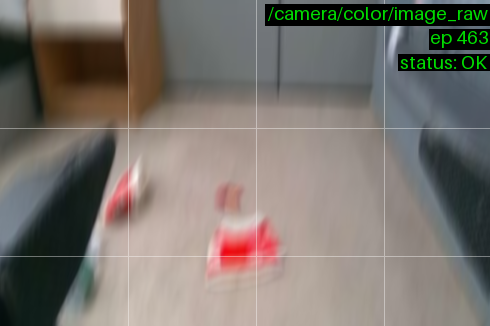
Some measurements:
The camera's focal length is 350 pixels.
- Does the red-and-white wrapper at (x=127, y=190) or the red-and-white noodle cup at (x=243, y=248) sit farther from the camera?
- the red-and-white wrapper
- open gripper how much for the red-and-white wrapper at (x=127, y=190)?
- 7.2 cm
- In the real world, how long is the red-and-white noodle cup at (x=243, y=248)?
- 15.6 cm
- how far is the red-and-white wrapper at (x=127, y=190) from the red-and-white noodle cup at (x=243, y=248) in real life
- 34.4 cm
